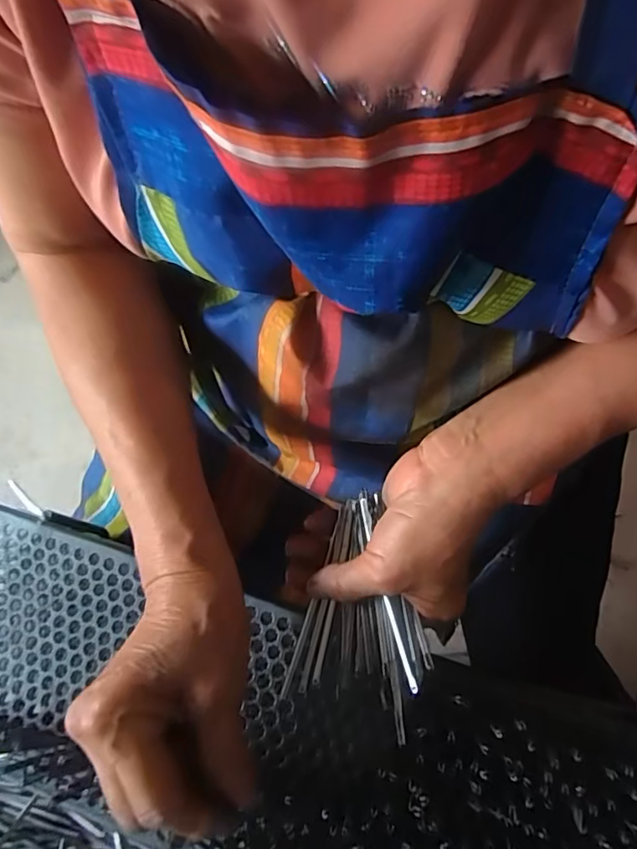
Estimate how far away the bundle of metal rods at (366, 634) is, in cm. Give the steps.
Edges: (361, 494), (292, 703)
Actual size ≈ 12.7 cm
Size in pixels = √((361 - 292)² + (703 - 494)²) = 220 px
Focal length ≈ 540 px
Distance from the camera = focal length × actual size / size in pixels = 540 × 12.7 / 220 = 31.2 cm
